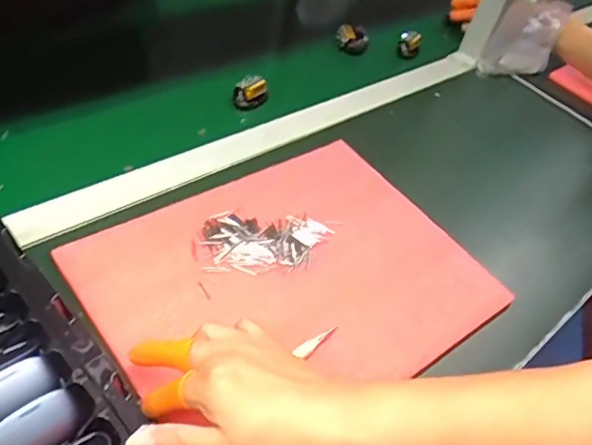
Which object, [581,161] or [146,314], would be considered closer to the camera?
[146,314]

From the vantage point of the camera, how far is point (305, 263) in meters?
0.52

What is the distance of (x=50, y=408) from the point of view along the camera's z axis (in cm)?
35.9

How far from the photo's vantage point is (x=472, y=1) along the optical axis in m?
0.88

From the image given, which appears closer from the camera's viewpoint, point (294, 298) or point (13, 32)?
point (294, 298)

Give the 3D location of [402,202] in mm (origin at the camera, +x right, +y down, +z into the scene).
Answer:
(116, -22, 599)

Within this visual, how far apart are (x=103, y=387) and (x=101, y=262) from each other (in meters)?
0.14

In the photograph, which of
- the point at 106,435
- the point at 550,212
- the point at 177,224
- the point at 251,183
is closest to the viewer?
the point at 106,435

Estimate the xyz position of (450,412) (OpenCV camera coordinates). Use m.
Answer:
(0.092, 0.113, 0.327)

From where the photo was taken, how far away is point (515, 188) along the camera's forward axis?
1047 mm

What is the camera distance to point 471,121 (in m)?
0.99

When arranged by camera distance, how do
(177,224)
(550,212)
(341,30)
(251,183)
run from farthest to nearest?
(550,212), (341,30), (251,183), (177,224)

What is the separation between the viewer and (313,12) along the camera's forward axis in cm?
133.4

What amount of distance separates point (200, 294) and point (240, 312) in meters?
0.04

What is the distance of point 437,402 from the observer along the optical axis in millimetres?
333

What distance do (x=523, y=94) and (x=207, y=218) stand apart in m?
0.60

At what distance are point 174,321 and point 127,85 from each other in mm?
638

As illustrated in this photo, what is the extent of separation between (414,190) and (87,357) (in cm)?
93.4

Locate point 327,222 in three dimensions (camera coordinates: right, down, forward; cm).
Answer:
(3.2, 0.0, 56.1)

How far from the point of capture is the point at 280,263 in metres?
0.51

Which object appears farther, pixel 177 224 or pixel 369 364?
pixel 177 224

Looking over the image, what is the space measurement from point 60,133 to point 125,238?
611 millimetres

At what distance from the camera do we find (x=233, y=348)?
0.36 m
